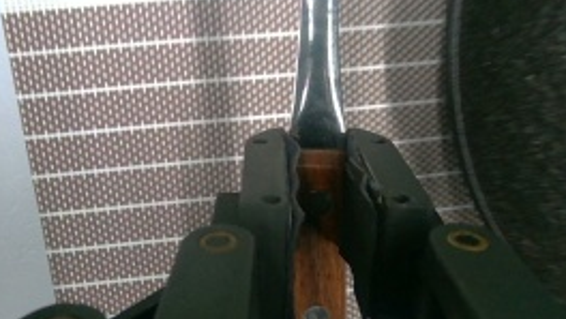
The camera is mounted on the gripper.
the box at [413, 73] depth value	Not visible.
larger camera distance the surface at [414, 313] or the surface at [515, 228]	The surface at [515, 228].
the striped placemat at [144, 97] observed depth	146 mm.
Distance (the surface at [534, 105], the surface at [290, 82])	77 mm.
